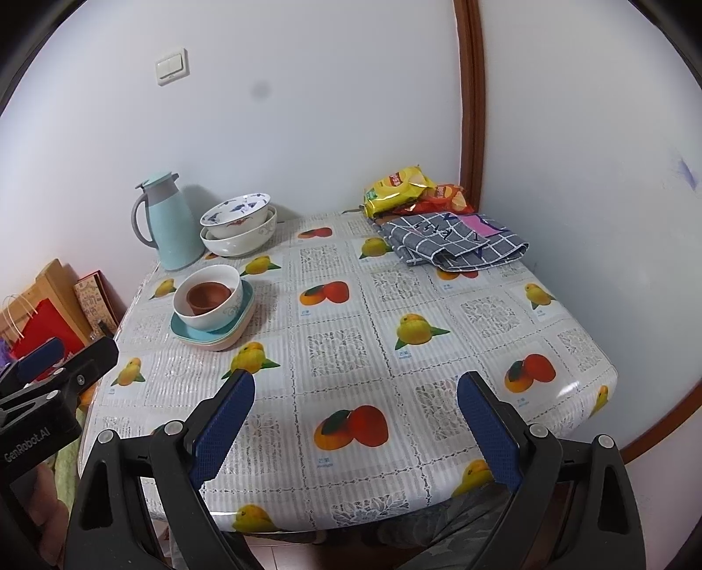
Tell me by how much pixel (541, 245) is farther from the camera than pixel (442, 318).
15.3 cm
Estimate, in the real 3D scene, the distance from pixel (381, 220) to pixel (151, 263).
71.1 cm
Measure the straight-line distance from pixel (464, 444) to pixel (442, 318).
19.8 cm
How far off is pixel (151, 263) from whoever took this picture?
66.6 cm
